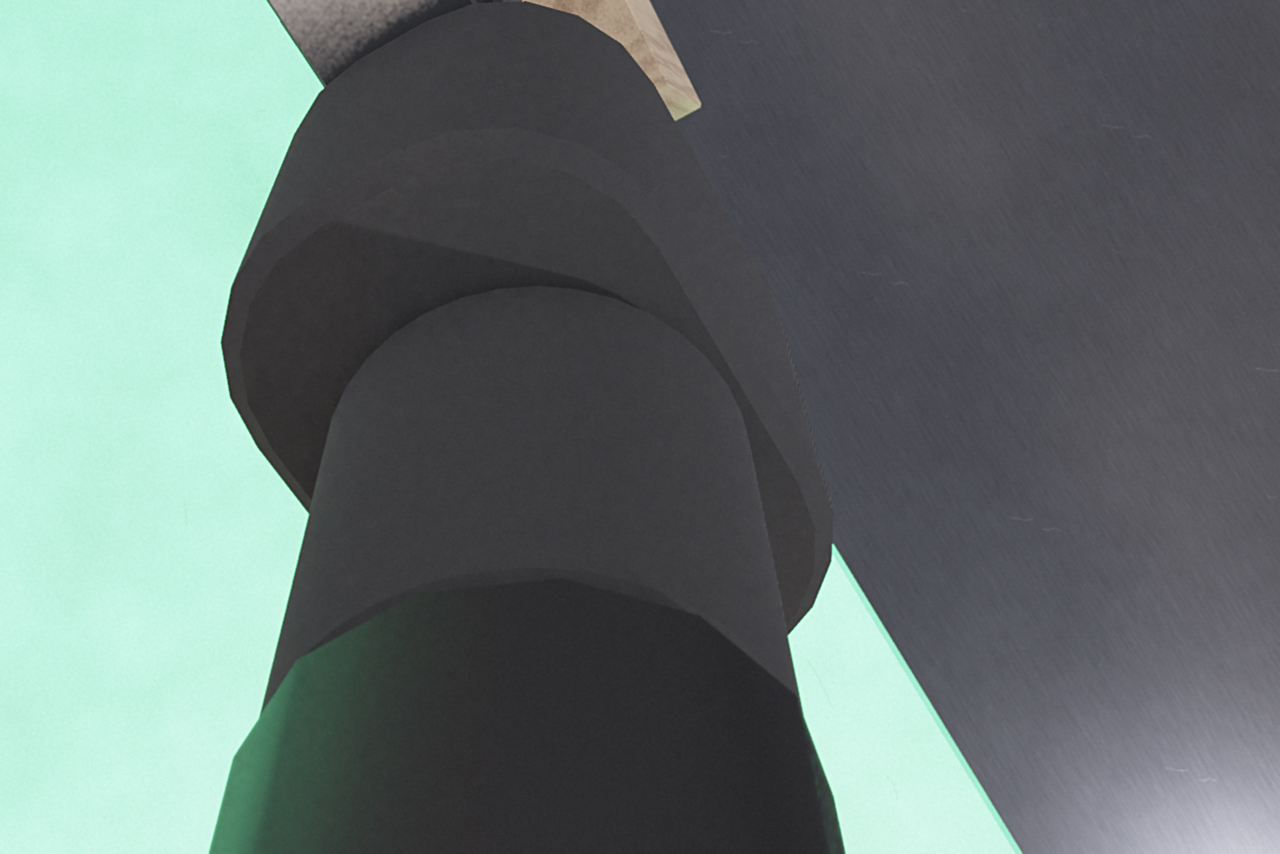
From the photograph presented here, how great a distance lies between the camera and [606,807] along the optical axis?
104 millimetres

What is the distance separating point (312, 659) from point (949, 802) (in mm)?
451

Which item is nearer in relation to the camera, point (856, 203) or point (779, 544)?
point (779, 544)

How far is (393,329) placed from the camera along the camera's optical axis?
177mm

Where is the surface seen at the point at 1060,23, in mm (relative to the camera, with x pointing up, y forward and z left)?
(336, 1409, -350)

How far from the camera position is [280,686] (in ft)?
0.418

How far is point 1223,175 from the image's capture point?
1.400 meters

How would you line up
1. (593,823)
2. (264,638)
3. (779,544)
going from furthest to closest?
(264,638) > (779,544) > (593,823)

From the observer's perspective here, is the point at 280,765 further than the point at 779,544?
No

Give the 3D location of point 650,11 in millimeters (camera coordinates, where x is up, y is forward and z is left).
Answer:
(81, 330, -2)

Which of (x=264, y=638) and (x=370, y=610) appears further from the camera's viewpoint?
(x=264, y=638)

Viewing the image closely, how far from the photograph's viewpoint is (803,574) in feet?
0.638

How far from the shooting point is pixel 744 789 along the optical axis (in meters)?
0.112

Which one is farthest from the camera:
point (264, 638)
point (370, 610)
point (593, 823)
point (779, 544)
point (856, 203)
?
point (856, 203)

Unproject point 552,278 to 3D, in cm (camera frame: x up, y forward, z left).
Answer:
(1.5, 17.5, 0.9)

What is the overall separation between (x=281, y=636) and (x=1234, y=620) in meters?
1.346

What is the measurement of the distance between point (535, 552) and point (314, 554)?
2.6 cm

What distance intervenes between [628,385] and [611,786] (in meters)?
0.058

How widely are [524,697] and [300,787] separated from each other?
16mm

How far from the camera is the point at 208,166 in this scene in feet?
1.839

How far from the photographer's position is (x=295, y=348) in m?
0.178

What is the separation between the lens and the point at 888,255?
1398mm

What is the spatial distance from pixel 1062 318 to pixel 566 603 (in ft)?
4.345
